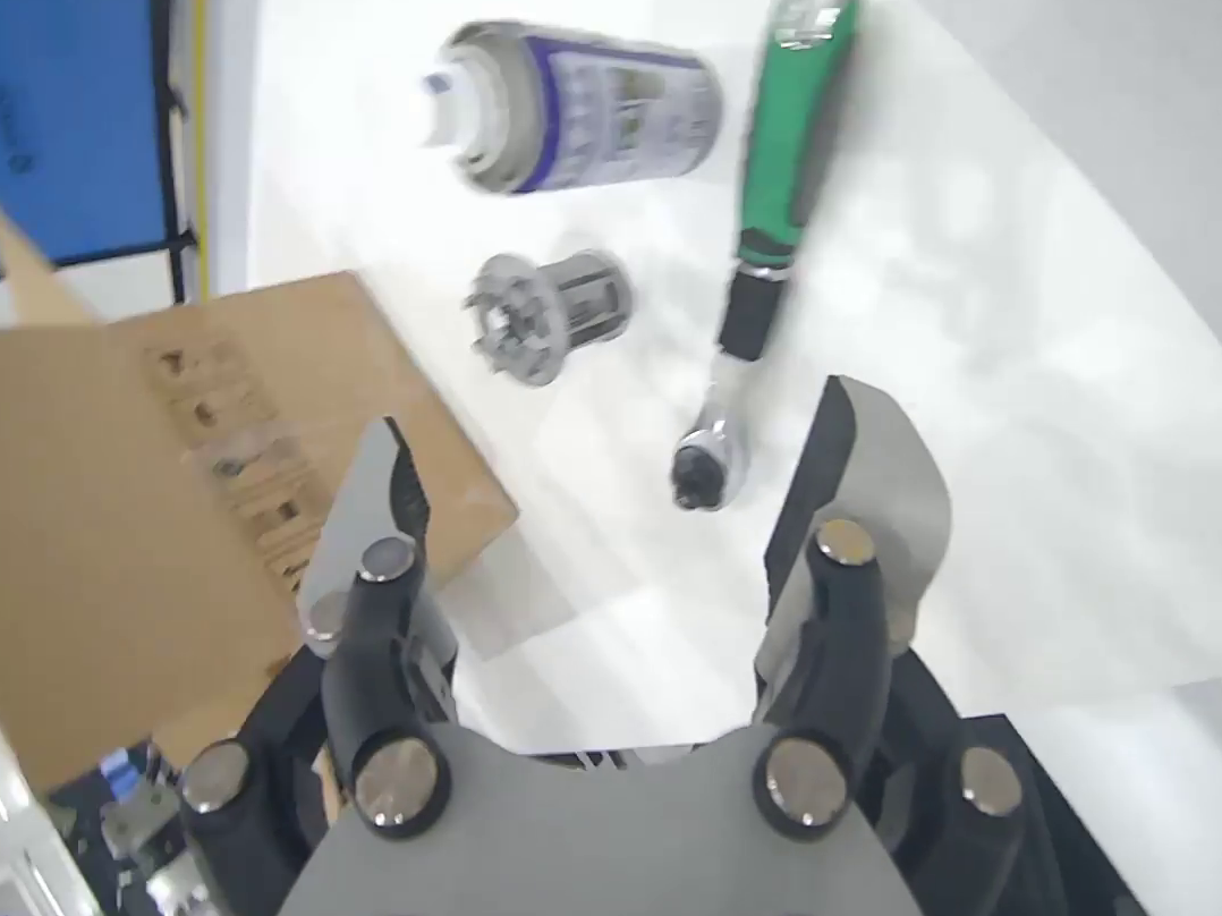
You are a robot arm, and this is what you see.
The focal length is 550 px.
1. Once the picture is rotated 180 degrees, which would have the smaller top-origin y pixel value, the green handle or the small grey ribbed cylinder located at 549,331?
The small grey ribbed cylinder.
2. Cropping away the lower part of the picture bit by bit, which of the green handle or the small grey ribbed cylinder located at 549,331 is the last to remain?
The green handle.
3. If the green handle were slid straight toward the small grey ribbed cylinder located at 549,331, would it move left or right across the image?
Left.
4. If the small grey ribbed cylinder located at 549,331 were nudged slightly rightward in the image, would it get farther sideways from the green handle?
No.
